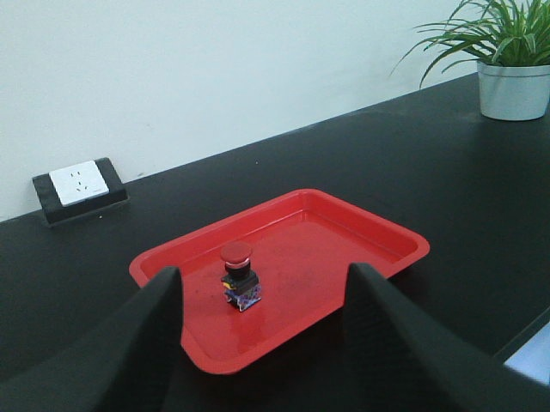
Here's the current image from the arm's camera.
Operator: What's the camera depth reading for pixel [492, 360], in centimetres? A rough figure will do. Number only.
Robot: 7
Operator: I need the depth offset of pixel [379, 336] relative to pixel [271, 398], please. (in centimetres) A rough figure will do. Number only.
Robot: -30
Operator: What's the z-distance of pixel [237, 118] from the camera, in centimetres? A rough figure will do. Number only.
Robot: 104
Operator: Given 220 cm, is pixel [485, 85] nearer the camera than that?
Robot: Yes
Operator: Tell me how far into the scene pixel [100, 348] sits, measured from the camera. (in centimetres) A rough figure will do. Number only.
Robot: 8
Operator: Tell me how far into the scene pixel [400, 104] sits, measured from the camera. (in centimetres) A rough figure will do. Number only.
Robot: 126
